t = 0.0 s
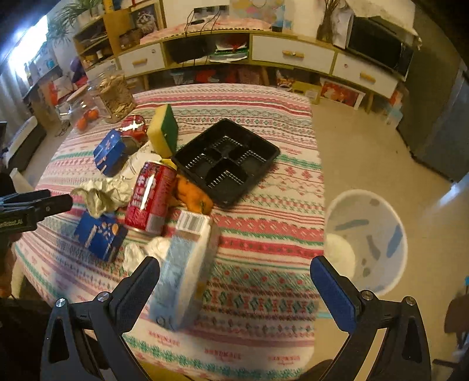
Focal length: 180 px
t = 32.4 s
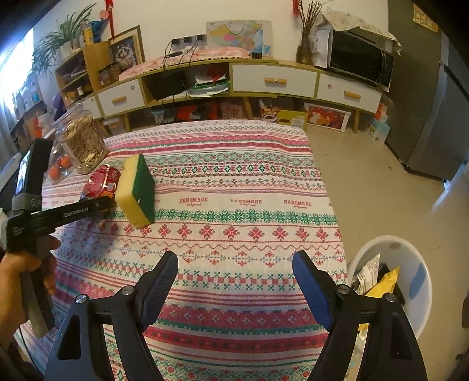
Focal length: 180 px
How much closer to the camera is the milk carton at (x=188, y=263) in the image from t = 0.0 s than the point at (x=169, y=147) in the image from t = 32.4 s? 173 millimetres
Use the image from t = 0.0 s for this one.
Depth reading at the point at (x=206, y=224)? Approx. 168 millimetres
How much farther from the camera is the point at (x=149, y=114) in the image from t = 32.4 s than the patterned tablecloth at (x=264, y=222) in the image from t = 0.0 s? 819 millimetres
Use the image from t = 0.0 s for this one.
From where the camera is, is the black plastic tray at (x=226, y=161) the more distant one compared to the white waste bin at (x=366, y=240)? No
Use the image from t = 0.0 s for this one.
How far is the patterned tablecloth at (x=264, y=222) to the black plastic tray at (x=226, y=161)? Approx. 99 millimetres
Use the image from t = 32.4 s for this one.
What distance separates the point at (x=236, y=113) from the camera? Approx. 1032 millimetres
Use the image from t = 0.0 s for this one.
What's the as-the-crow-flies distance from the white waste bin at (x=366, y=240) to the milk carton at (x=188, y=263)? Approx. 380 millimetres
